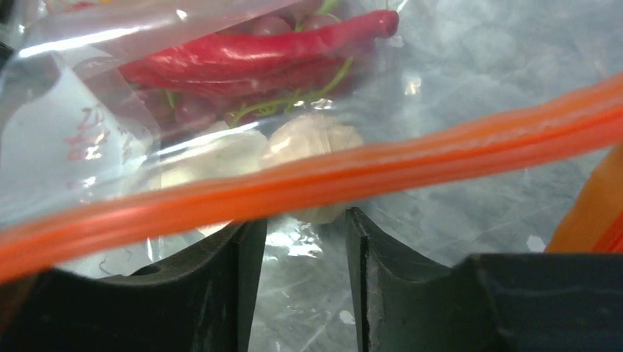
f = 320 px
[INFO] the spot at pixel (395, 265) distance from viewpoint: 7.7 cm
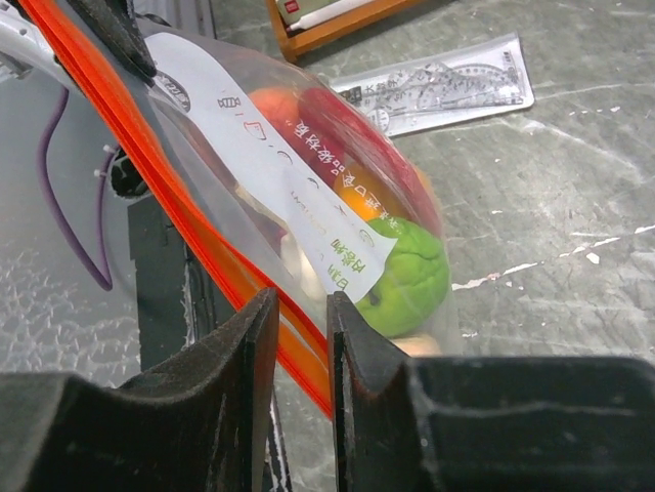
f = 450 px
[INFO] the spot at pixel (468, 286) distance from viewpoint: 33.7 cm
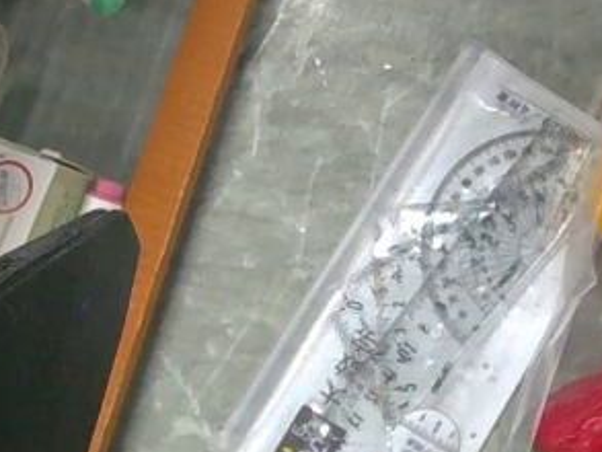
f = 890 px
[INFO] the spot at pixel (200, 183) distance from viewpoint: 34.2 cm
